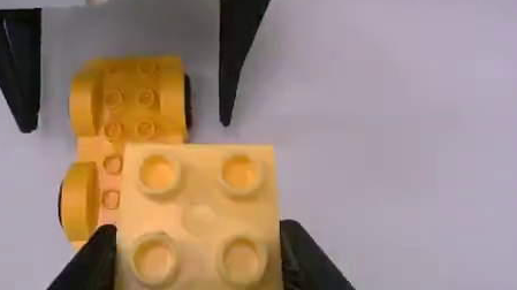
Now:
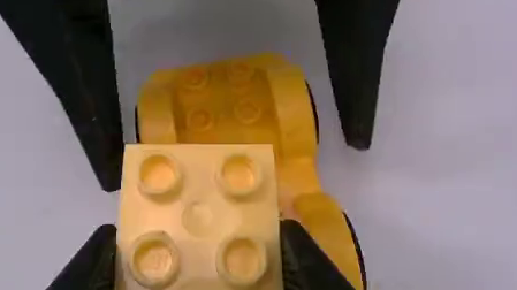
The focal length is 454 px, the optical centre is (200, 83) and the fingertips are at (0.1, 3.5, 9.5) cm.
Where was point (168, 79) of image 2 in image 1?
[94, 69]
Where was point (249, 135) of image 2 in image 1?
[146, 114]
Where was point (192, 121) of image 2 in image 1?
[107, 101]
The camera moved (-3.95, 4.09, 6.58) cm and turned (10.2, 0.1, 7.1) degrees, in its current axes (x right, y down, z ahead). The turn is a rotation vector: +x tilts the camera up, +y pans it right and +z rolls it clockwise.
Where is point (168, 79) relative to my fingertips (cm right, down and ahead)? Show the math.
Same point in image 1: (94, 69)
Lens distortion: small
Corrected for the turn = (94, 69) rotated by (-10.2, -0.1, -7.1) degrees = (96, 164)
Parallax in y = 164 − 79 = 85 px
Pixels from centre = 164 − 83 = 81 px
Depth = (focal length × move down − pixels from centre × move ahead) ÷ parallax = (454 × 4.09 − 81 × 6.58) ÷ 85 = (1856.86 − 532.98) ÷ 85 = 1323.88 ÷ 85 = 15.6 cm
Right of the camera = (x − centre x) × depth ÷ focal length = (168 − 200) × 15.6 ÷ 454 = -1.1 cm
Down from the camera = (y − centre y) × depth ÷ focal length = (79 − 83) × 15.6 ÷ 454 = -0.1 cm
From the fingertips = (right, down, depth) − fingertips = (-1.1, -0.1, 15.6) − (0.1, 3.5, 9.5) = (-1.2, -3.6, 6.1) cm
Is that point where the fingertips would close? no
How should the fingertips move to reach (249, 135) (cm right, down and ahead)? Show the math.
Same point in image 1: (146, 114)
Lens distortion: small
Corrected for the turn = (146, 114) rotated by (-10.2, -0.1, -7.1) degrees = (153, 204)
Parallax in x = 153 − 249 = -96 px
Pixels from centre = 153 − 200 = -47 px
Depth = (focal length × move right − pixels from centre × move ahead) ÷ parallax = (454 × (-3.95) − (-47) × 6.58) ÷ (-96) = (-1793.3 − (-309.26)) ÷ (-96) = -1484.04 ÷ (-96) = 15.5 cm
Right of the camera = (x − centre x) × depth ÷ focal length = (249 − 200) × 15.5 ÷ 454 = 1.7 cm
Down from the camera = (y − centre y) × depth ÷ focal length = (135 − 83) × 15.5 ÷ 454 = 1.8 cm
From the fingertips = (right, down, depth) − fingertips = (1.7, 1.8, 15.5) − (0.1, 3.5, 9.5) = (1.6, -1.7, 6.0) cm
Is that point where the fingertips would close? no
